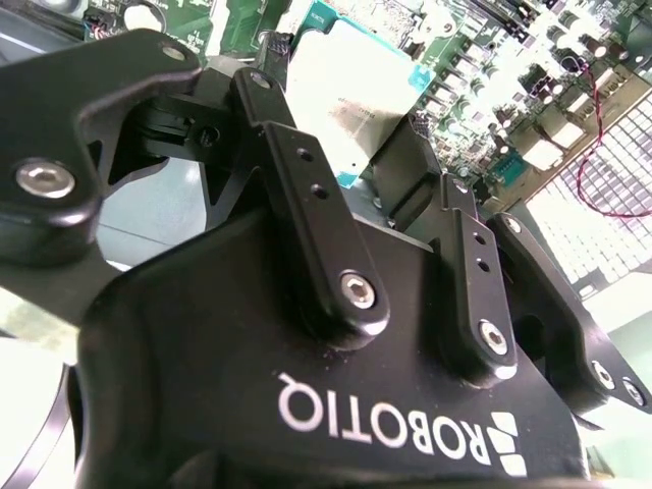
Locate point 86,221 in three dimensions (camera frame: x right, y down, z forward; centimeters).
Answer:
(-3.8, -0.3, 6.3)

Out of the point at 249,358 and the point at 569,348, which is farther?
the point at 569,348

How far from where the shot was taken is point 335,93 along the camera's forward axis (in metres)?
0.152

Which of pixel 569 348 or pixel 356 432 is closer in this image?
pixel 356 432

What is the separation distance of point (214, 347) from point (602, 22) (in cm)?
29.8

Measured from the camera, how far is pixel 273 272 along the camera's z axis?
77 millimetres

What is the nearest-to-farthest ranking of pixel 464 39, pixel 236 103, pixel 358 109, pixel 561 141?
1. pixel 236 103
2. pixel 358 109
3. pixel 464 39
4. pixel 561 141

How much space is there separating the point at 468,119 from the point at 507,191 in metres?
0.068

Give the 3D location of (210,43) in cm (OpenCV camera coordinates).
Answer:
(-6.8, -12.1, 24.2)

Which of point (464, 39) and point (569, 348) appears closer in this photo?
point (569, 348)

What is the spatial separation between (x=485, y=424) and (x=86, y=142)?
3.56 inches

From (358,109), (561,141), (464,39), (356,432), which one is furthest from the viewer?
(561,141)

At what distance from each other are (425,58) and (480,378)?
228mm

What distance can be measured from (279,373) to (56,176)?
47mm

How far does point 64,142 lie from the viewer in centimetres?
6.9

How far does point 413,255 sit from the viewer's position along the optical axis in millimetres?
103

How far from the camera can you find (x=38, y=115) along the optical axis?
0.070m

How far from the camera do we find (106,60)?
90 mm

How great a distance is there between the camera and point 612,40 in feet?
0.811

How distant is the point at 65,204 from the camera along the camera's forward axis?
0.203 ft

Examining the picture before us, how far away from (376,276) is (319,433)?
0.030 metres

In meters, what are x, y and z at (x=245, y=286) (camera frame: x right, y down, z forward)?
(-0.014, 0.008, 0.071)

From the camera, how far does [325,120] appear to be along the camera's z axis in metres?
0.157
